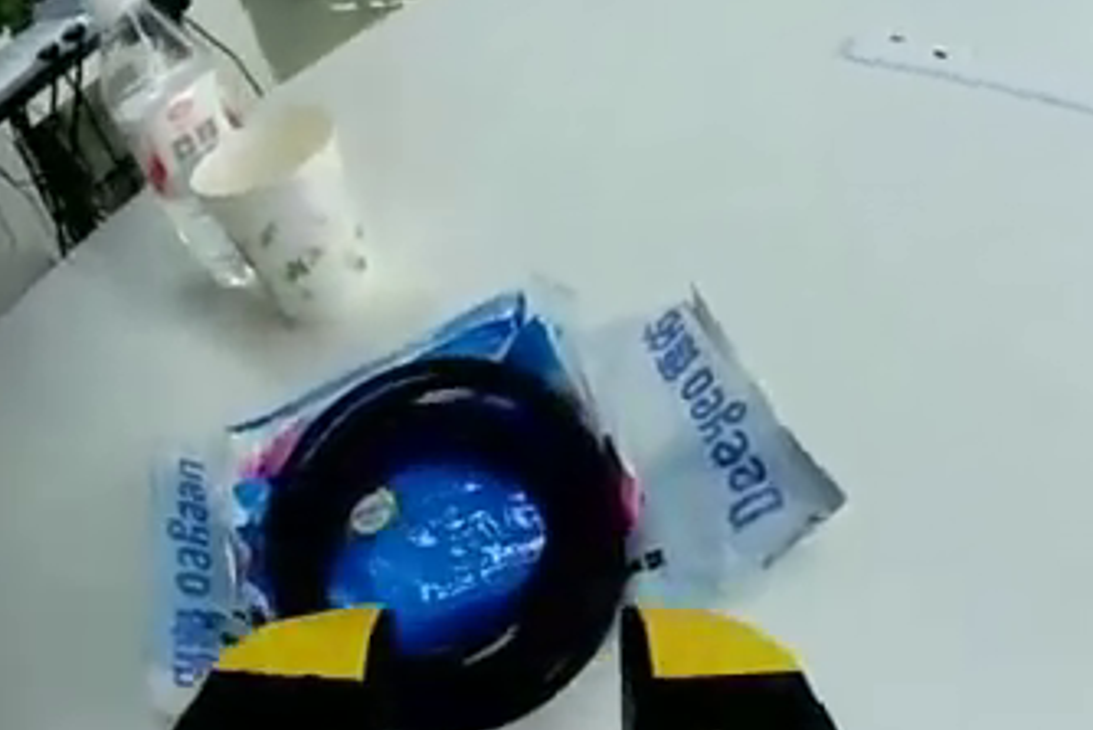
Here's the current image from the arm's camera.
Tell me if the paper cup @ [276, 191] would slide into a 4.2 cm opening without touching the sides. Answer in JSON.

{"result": false}

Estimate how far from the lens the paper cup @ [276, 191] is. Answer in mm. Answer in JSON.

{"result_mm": 258}

